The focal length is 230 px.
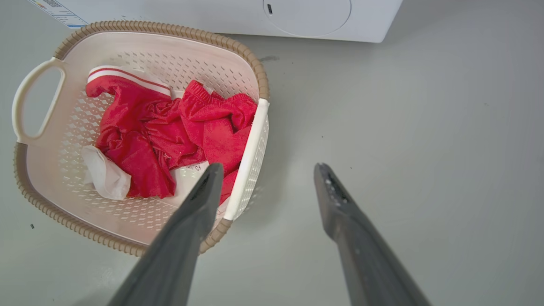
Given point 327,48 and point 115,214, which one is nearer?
point 115,214

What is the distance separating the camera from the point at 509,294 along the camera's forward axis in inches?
12.34

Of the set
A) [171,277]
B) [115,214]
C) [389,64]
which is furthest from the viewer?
[389,64]

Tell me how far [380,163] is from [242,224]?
243 millimetres

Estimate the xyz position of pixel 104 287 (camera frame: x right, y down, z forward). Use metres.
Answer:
(-0.297, 0.238, 0.383)

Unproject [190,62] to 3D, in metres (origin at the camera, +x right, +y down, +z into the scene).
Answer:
(-0.116, -0.130, 0.324)

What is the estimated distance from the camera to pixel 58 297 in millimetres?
389

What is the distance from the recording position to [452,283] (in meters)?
0.326

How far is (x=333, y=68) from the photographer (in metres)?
0.412

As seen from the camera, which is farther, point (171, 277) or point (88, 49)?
point (88, 49)

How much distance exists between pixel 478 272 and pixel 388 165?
0.194 metres

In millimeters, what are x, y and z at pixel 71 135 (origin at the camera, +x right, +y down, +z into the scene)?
(-315, -28, 343)

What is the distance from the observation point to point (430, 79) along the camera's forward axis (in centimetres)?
38.6

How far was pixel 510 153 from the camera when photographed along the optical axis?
0.347 m

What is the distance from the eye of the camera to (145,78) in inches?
14.92

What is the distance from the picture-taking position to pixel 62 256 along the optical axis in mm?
404

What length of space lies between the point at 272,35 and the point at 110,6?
0.984ft

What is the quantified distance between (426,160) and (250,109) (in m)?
0.283

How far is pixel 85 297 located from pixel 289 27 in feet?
1.950

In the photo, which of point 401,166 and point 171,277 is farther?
point 401,166

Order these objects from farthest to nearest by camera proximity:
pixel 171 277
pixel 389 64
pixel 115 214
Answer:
pixel 389 64 > pixel 115 214 > pixel 171 277

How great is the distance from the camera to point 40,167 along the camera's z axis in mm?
302

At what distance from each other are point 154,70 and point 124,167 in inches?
6.47
